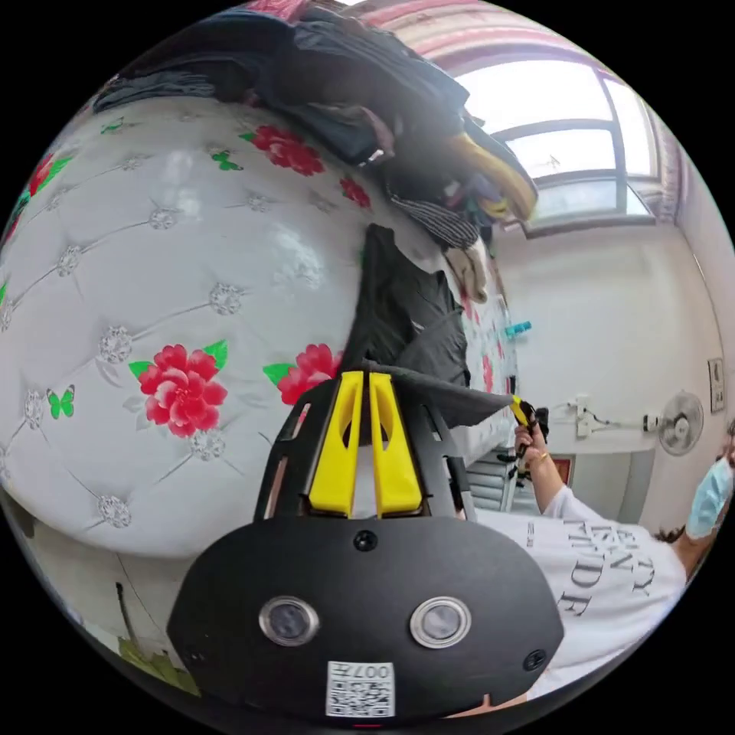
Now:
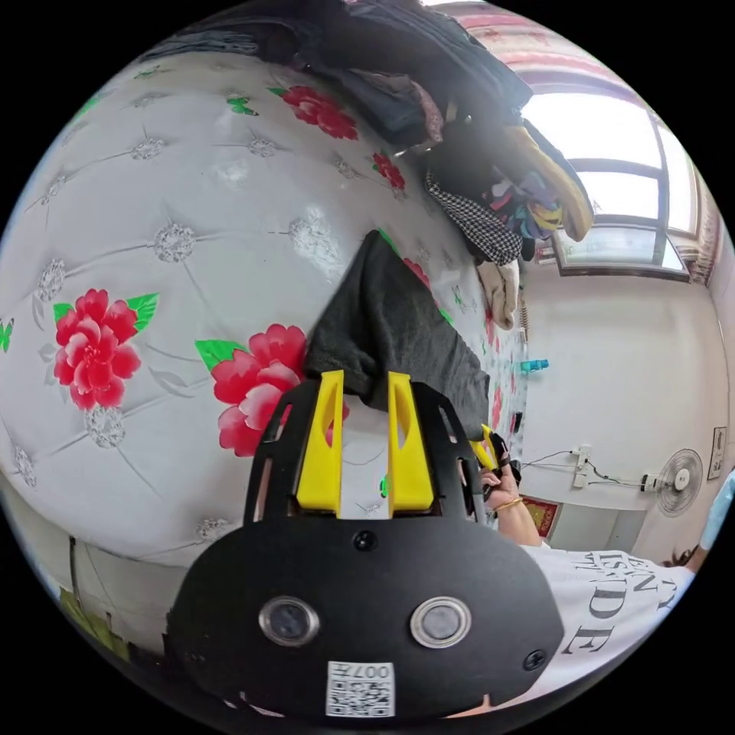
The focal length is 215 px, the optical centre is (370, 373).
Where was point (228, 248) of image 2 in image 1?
[265, 297]
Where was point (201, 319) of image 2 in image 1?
[262, 352]
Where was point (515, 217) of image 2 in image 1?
[468, 210]
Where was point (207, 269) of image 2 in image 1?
[255, 316]
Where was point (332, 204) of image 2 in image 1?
[323, 241]
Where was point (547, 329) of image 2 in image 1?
[524, 292]
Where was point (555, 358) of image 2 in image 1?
[536, 318]
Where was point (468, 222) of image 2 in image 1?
[429, 219]
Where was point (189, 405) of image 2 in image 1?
[267, 412]
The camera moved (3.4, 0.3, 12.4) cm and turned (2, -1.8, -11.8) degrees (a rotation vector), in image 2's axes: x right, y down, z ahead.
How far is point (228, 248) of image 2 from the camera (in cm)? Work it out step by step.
Match in image 1: (265, 297)
Lens distortion: too large to triangulate
Depth ≈ 19.3 cm
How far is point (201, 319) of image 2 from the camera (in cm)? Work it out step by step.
Match in image 1: (262, 352)
Lens distortion: too large to triangulate
Depth ≈ 18.3 cm
